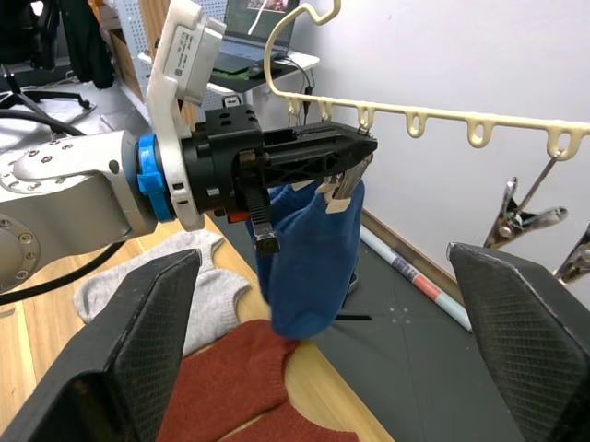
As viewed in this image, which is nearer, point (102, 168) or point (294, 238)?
point (102, 168)

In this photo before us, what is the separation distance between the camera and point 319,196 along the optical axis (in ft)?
0.81

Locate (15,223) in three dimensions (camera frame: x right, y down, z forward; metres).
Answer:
(-0.131, 0.002, 0.164)

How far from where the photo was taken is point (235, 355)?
360 mm

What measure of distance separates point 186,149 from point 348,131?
0.09 meters

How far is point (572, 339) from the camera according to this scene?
61 millimetres

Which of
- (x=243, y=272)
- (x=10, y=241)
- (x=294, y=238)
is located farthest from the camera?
(x=243, y=272)

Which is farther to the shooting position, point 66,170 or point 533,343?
point 66,170

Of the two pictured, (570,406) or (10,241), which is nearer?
(570,406)

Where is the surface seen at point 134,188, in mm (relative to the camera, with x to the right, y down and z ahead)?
(-83, -15, 182)

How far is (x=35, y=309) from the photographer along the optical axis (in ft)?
1.35

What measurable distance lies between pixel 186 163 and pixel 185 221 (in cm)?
3.3

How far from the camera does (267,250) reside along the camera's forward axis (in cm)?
17.6

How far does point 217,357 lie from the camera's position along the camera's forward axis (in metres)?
0.36

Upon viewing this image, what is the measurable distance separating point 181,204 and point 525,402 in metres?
0.16

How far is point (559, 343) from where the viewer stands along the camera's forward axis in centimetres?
6.3

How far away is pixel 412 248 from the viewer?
1.22m

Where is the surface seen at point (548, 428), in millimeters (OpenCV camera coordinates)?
(46, 39, 65)

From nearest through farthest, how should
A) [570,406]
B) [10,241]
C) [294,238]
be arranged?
[570,406] → [10,241] → [294,238]

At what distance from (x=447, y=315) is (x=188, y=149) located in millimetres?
1109

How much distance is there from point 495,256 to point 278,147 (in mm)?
131

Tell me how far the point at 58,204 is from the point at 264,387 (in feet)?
0.82

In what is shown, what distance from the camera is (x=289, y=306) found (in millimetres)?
343
